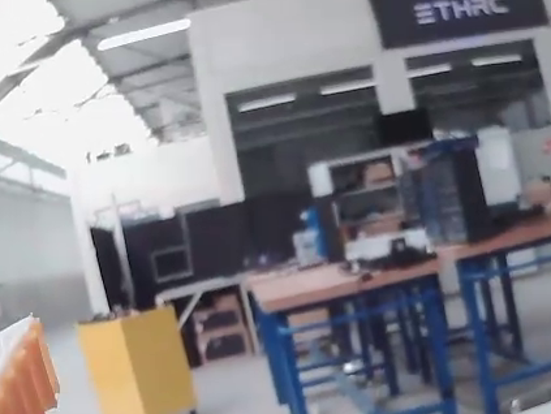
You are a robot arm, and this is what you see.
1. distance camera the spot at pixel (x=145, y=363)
approx. 4.57 metres
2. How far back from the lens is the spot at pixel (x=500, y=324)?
approx. 4.61 metres
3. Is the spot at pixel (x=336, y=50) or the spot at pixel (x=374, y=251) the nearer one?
the spot at pixel (x=374, y=251)
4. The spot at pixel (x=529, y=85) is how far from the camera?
approx. 5.77 metres
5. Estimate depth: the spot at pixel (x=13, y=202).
approx. 7.63 metres
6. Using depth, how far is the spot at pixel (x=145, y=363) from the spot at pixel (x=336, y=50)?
approx. 2.95 metres
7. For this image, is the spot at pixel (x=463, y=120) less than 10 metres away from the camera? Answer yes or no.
yes
